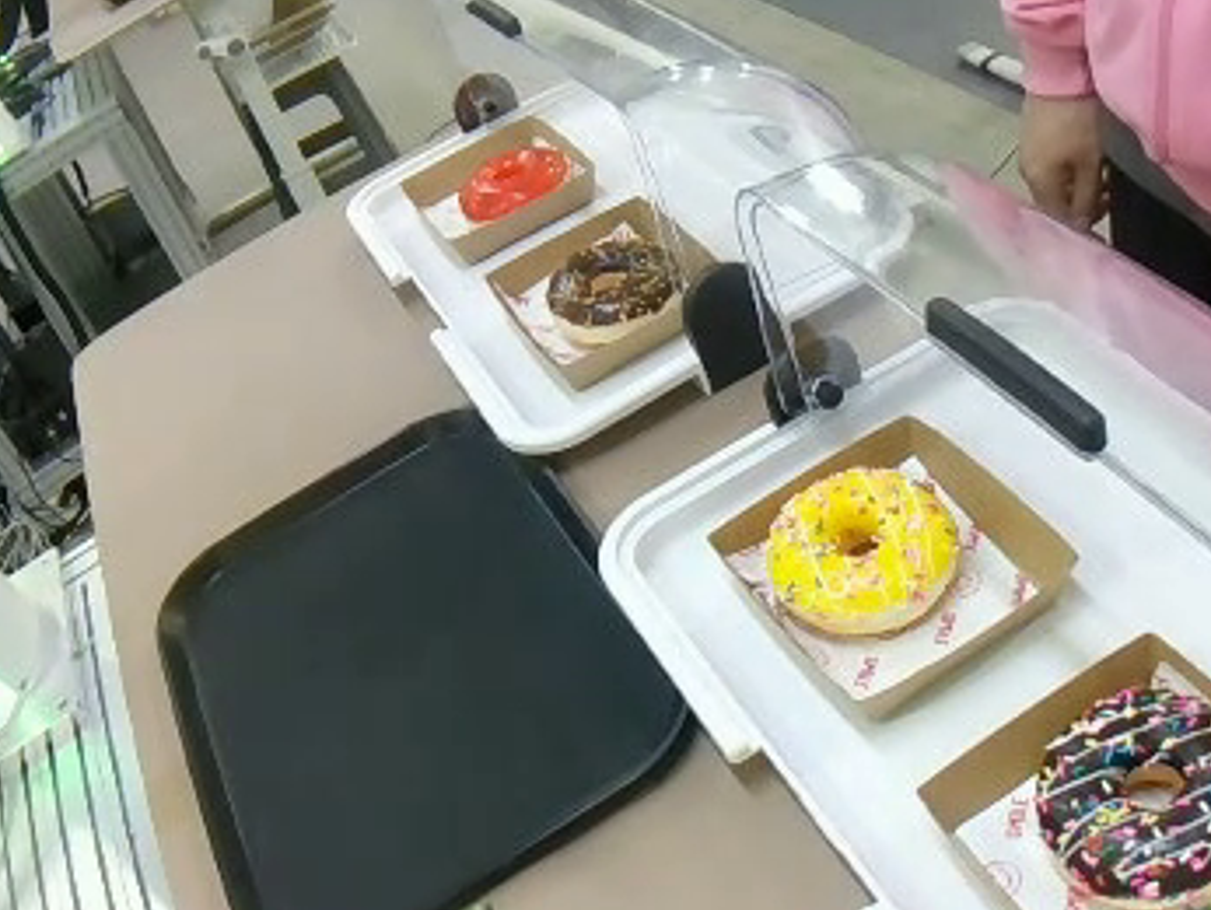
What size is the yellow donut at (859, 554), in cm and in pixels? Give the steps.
Physical size ≈ 9.2 cm
Opposite edges: (768, 553), (957, 553)
Size in the image = 957 - 768 = 189 px
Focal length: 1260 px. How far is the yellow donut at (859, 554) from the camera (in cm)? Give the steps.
Distance from the camera = focal length × physical size / size in the image = 1260 × 9.2 / 189 = 61.3 cm
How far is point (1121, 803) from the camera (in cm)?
47.6
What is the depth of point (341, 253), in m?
1.011
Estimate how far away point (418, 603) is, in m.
0.705
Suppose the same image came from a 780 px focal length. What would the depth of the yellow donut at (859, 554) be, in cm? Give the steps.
Distance from the camera = focal length × physical size / size in the image = 780 × 9.2 / 189 = 38.0 cm
